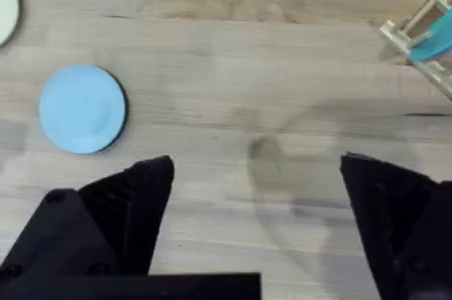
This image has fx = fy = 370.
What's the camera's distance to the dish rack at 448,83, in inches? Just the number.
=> 16.9
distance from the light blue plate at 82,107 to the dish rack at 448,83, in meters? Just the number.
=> 0.450
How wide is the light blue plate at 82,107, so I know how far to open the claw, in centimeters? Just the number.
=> 12.0
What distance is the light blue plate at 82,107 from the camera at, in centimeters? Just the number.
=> 47.5
